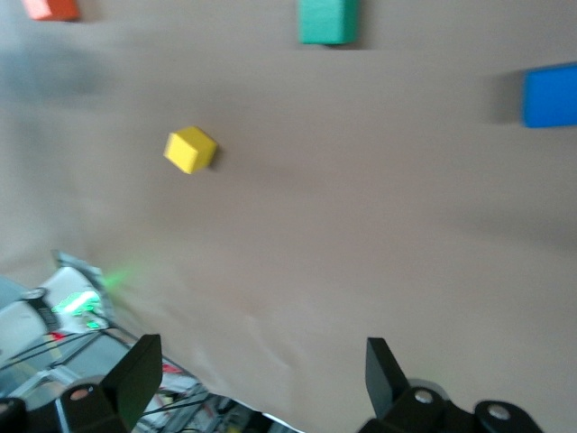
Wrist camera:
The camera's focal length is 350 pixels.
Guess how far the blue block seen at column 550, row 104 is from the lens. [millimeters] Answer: 307 mm
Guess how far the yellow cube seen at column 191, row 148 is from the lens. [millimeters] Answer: 531 mm
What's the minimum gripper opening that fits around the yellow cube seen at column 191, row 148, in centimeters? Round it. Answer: 7 cm
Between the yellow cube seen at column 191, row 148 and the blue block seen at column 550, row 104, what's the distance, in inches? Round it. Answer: 17 in
